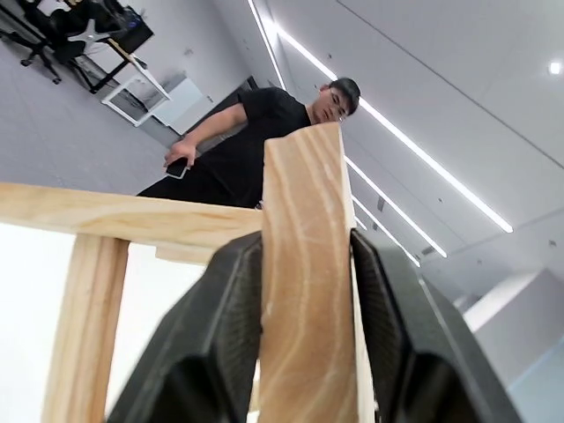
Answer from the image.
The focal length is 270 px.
Operator: How far off is the spot at pixel <416, 284> from whoever took this picture, in cm? Leave out the unit.
Robot: 6.3
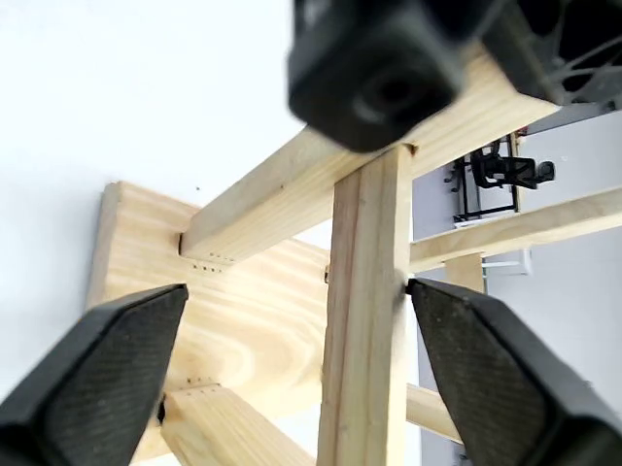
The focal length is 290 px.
Operator: How far off is the seat board seen at <253, 330> from whoever took this picture, in cm? Leave out the unit.
Robot: 20.7
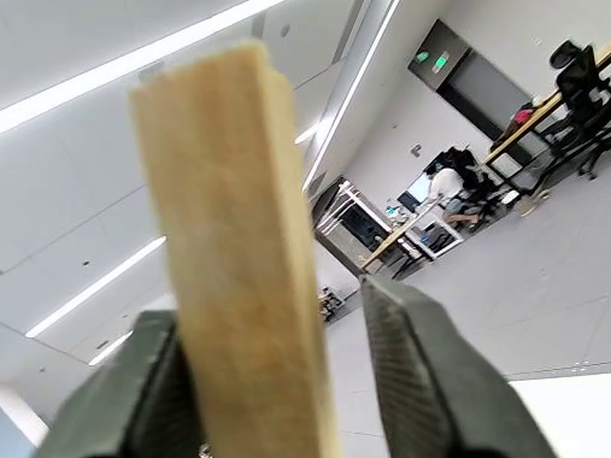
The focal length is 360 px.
Operator: How far off is the square-cut bar seen at <239, 242> from whoever took this picture, in cm? Leave out the unit.
Robot: 7.3
